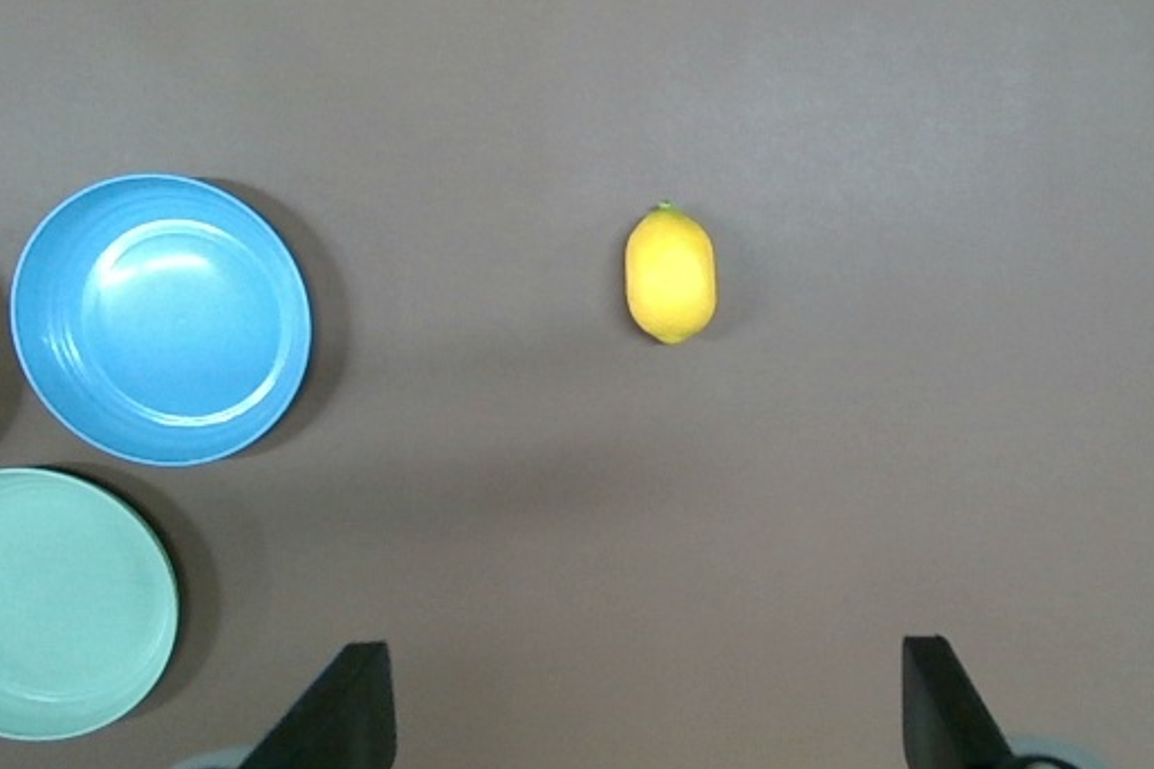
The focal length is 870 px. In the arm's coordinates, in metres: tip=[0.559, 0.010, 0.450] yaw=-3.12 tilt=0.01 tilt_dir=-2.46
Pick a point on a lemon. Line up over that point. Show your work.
Lemon: at (668, 247)
Where the gripper would land: (682, 347)
Gap right in the picture ≈ -0.006 m
Gap up in the picture ≈ 0.071 m
Picture right, in the arm's axes = (cos(yaw), sin(yaw)) = (cos(-3.12), sin(-3.12)) = (-1.000, -0.022)
Picture up, in the arm's axes = (-sin(yaw), cos(yaw)) = (0.022, -1.000)
Move = gap right · picture right + gap up · picture up = -0.006 · (-1.000, -0.022) + 0.071 · (0.022, -1.000) = (0.008, -0.071) m
New position = tip + move = (0.559, 0.010) + (0.008, -0.071) = (0.567, -0.061) m
Distance to move = √(0.008² + (-0.071)²) = 0.071 m
Lined up already (within 0.02 m)? 0.071 ≥ 0.02, so no
